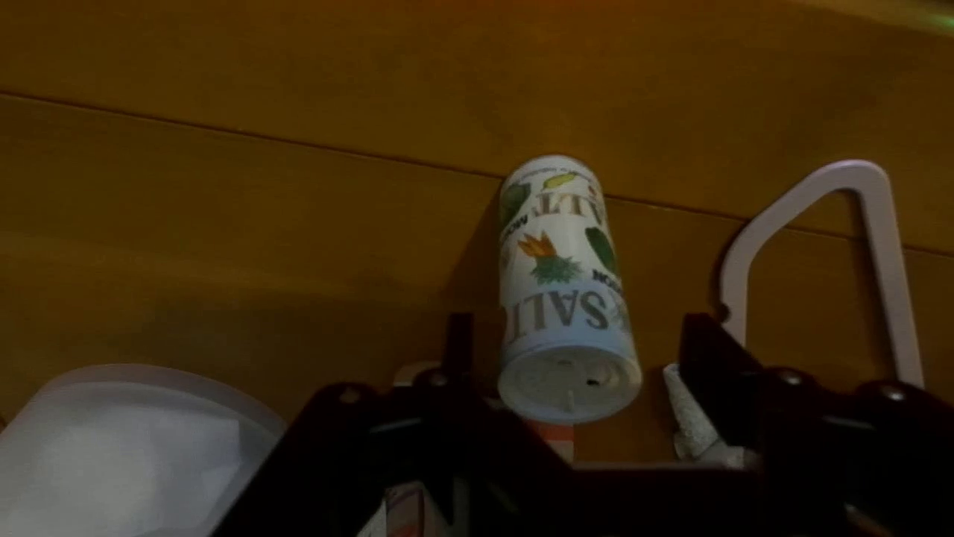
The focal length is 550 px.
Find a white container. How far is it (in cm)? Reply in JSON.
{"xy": [571, 375], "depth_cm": 15.3}
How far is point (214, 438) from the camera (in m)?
0.29
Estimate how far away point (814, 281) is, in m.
0.25
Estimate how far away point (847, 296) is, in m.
0.26
